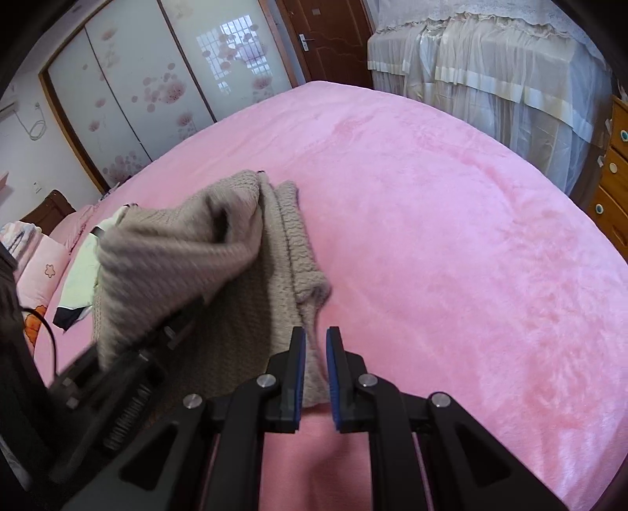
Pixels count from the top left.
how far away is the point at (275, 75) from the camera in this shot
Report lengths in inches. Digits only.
56.1
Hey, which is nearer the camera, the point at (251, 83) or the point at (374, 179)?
point at (374, 179)
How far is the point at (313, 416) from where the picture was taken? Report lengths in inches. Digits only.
5.4
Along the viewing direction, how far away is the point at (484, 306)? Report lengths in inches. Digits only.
5.7
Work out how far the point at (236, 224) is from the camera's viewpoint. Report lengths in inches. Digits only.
6.1
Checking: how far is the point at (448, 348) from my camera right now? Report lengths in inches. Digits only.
5.4
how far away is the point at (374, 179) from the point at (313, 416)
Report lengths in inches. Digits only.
10.1
